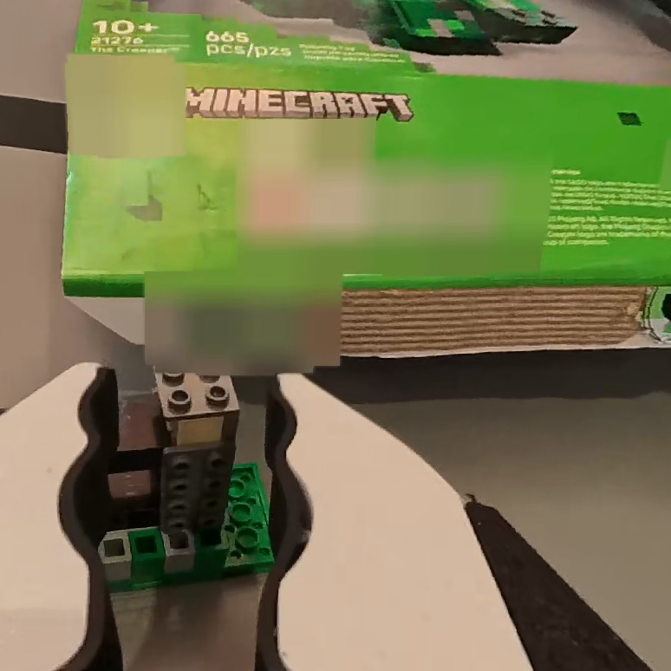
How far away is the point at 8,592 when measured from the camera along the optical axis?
0.07 metres

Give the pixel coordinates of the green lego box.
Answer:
(394, 137)

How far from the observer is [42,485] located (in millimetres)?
87

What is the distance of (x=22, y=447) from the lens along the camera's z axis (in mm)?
94

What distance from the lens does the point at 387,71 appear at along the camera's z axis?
23.3 cm

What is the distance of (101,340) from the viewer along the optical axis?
0.23 meters

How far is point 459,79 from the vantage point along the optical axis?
0.24m

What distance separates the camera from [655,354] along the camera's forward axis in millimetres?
284

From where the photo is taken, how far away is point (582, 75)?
10.05 inches
